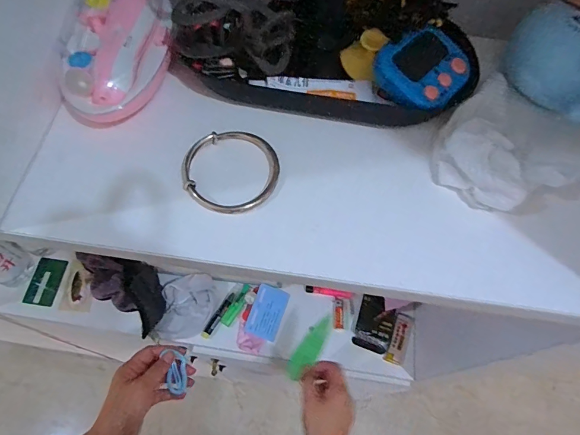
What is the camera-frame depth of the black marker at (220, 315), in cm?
65.3
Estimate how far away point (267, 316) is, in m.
0.648
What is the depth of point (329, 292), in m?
0.659
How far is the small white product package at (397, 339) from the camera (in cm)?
62.9
